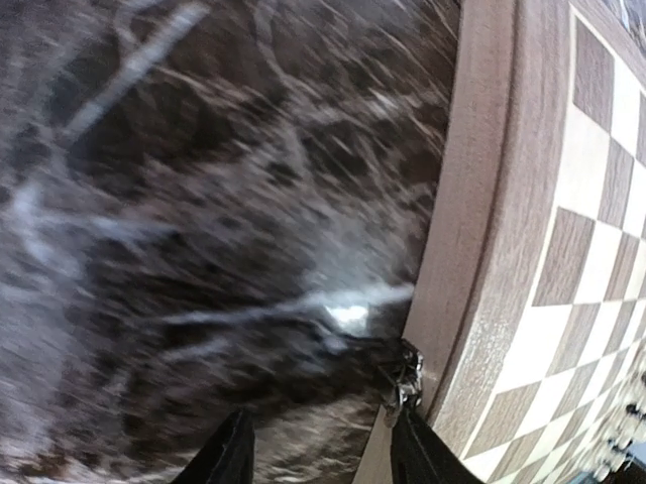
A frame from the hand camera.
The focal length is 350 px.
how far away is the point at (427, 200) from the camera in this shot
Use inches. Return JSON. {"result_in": 3.7}
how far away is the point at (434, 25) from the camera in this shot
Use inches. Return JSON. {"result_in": 3.2}
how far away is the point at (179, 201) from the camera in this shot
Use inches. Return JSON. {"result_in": 2.9}
